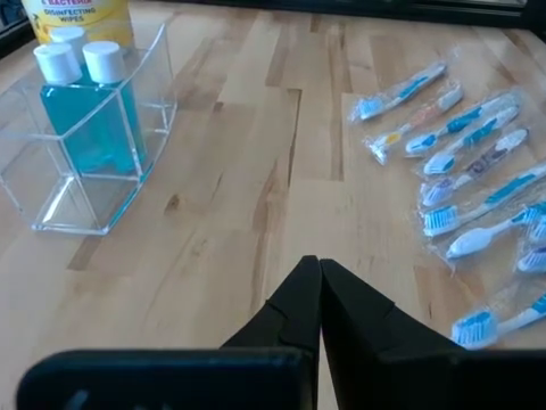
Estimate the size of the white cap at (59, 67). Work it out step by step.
Physical size ≈ 2.7 cm
Edges: (49, 44), (66, 83)
Size in pixels = √((66 − 49)² + (83 − 44)²) = 43 px
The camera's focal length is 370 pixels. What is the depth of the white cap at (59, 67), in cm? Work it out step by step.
Depth = focal length × physical size ÷ size in pixels = 370 × 2.7 ÷ 43 = 23.2 cm
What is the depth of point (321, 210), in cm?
27.5
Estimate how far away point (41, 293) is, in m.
0.21
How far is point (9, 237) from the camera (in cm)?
24.4
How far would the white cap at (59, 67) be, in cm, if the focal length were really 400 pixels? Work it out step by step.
Depth = focal length × physical size ÷ size in pixels = 400 × 2.7 ÷ 43 = 25.1 cm
